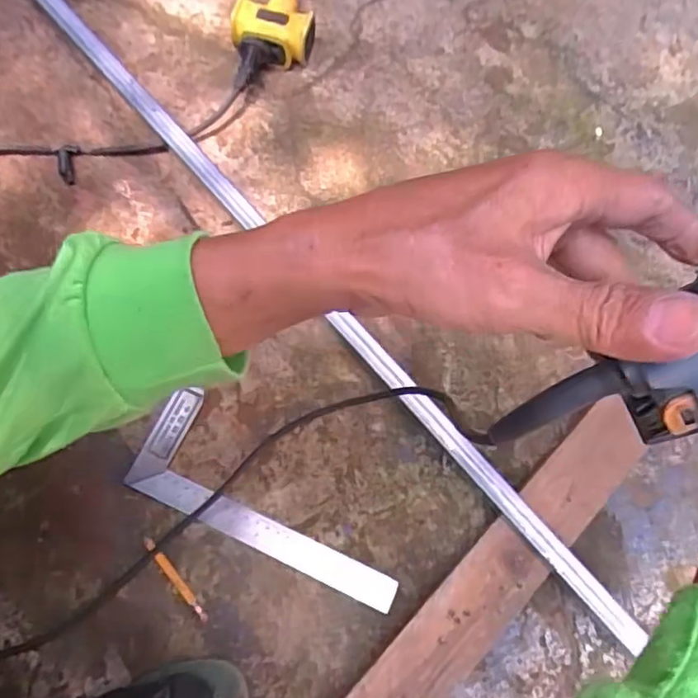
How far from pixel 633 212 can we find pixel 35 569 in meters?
0.517

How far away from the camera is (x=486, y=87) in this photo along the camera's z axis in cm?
68.4

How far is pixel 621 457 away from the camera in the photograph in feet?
1.773

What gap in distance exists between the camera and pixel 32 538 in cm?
51.8

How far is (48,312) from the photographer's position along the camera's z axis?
9.25 inches

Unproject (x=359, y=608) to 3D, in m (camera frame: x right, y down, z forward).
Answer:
(0.009, 0.218, 0.518)

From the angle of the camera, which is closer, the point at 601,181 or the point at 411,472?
the point at 601,181

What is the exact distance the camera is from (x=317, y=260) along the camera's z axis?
214 mm

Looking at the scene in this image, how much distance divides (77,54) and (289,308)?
1.904 feet

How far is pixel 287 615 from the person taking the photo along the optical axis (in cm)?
51.5

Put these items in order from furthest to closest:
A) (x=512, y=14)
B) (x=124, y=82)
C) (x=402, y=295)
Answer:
(x=512, y=14)
(x=124, y=82)
(x=402, y=295)

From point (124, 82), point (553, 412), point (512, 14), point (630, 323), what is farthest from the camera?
point (512, 14)

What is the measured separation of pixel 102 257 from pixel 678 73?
2.321 ft

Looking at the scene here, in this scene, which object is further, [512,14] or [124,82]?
[512,14]

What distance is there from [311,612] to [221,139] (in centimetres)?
47.5

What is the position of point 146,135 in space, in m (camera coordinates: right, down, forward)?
(-0.208, -0.219, 0.633)

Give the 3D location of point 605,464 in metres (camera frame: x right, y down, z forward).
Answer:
(0.225, 0.102, 0.540)

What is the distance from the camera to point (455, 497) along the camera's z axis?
1.803 feet

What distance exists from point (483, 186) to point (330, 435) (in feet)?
1.259

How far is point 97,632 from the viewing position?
50.8cm

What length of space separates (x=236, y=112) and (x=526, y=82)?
0.323 meters

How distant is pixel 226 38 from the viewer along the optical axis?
2.213 ft

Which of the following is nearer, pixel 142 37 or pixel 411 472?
pixel 411 472
